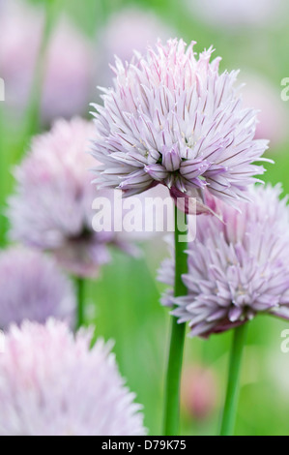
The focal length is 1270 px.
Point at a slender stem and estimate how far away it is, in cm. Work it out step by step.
Position in the image: (175, 344)
Endpoints: (171, 435), (177, 210)
Size in pixels = √((177 - 171)² + (435 - 210)²) = 225 px
Real size ≈ 3.9 cm
Distance from the camera = focal length × real size / size in pixels = 1270 × 3.9 / 225 = 22.0 cm
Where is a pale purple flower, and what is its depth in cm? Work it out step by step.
Position in the image: (176, 127)
Endpoints: (102, 96), (263, 169)
Size in pixels = √((263 - 102)² + (169 - 96)²) = 177 px
Real size ≈ 2.9 cm
Distance from the camera = focal length × real size / size in pixels = 1270 × 2.9 / 177 = 20.8 cm
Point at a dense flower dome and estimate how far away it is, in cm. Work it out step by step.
Position in the image: (62, 199)
Endpoints: (54, 124), (77, 275)
Size in pixels = √((77 - 54)² + (275 - 124)²) = 153 px
Real size ≈ 3.6 cm
Distance from the camera = focal length × real size / size in pixels = 1270 × 3.6 / 153 = 29.9 cm
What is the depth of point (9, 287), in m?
0.30
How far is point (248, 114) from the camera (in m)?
0.21
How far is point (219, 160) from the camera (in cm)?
21.2
